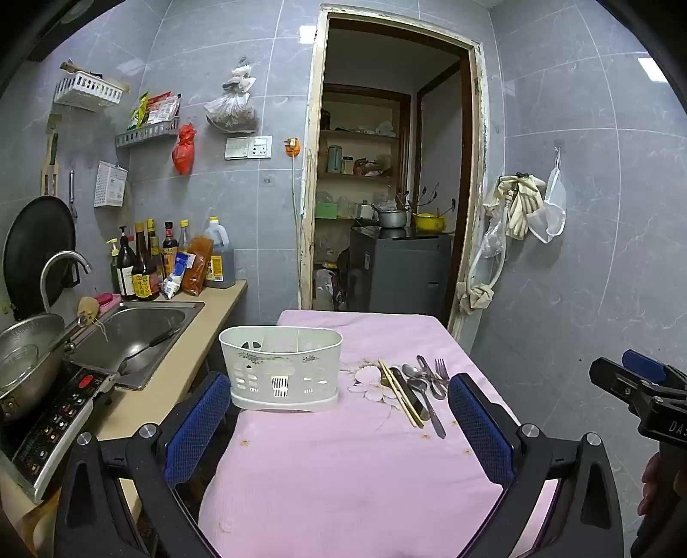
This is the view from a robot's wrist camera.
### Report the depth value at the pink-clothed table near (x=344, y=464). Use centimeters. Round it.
about 31 centimeters

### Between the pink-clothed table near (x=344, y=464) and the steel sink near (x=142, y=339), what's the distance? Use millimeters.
about 770 millimeters

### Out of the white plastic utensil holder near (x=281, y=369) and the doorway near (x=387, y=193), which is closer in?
the white plastic utensil holder

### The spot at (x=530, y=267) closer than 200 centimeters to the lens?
yes

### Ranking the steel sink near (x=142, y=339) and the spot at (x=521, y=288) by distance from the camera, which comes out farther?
the spot at (x=521, y=288)

